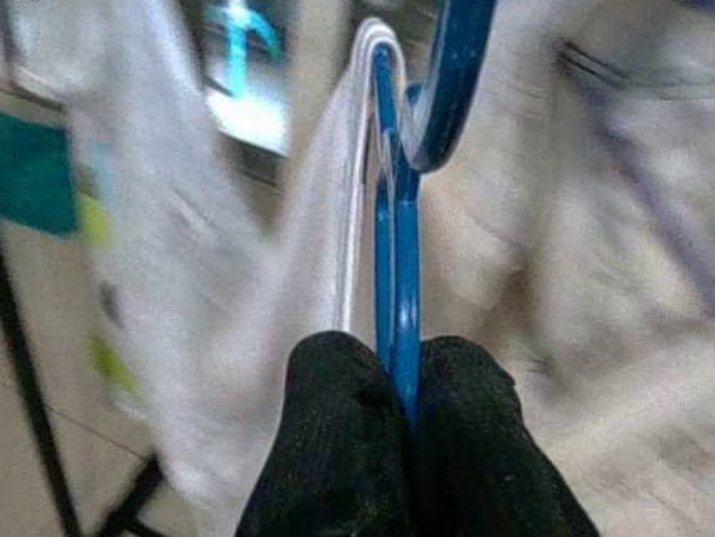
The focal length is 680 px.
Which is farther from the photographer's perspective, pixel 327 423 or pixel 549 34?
pixel 549 34

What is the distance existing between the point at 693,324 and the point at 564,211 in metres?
0.071

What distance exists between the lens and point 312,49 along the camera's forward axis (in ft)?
2.784

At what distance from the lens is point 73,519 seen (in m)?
0.747

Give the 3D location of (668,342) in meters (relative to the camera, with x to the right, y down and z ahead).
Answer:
(0.121, 0.029, 0.266)

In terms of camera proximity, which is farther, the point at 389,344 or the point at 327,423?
the point at 389,344

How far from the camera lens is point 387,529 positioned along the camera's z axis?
6.1 centimetres

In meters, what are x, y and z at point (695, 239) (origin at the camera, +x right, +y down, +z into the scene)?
(0.123, -0.010, 0.251)

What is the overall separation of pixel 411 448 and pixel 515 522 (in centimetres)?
1.7

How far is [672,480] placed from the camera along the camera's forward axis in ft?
0.704

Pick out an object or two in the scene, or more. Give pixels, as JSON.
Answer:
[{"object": "blue hanger", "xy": [396, 265]}]

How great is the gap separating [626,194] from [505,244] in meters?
0.051

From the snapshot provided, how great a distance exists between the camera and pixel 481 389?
79mm

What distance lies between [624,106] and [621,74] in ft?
0.041

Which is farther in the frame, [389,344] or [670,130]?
[670,130]

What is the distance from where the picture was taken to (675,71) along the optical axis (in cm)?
25.6

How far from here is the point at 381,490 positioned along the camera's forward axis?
63 mm

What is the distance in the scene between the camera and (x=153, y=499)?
92.3 centimetres
